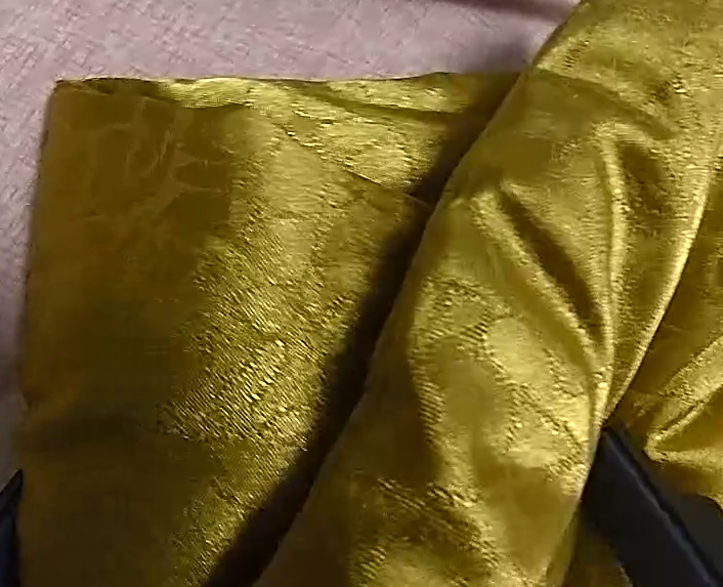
So how far away from us is the spot at pixel x=554, y=216 in this picture? Tell me briefly.
Answer: Somewhere near 9.4 centimetres.
If I'm looking through this camera, how far away is the spot at pixel x=188, y=198? Tell me briefly.
Answer: 9.7 centimetres.
Let me check the distance from the spot at pixel x=471, y=345 to the spot at pixel x=575, y=262. Answer in a sentence.
Answer: My estimate is 2.2 centimetres.
Looking at this photo, what's the depth of the spot at pixel x=479, y=57? Tell me briefly.
Answer: Estimated at 14.6 centimetres.
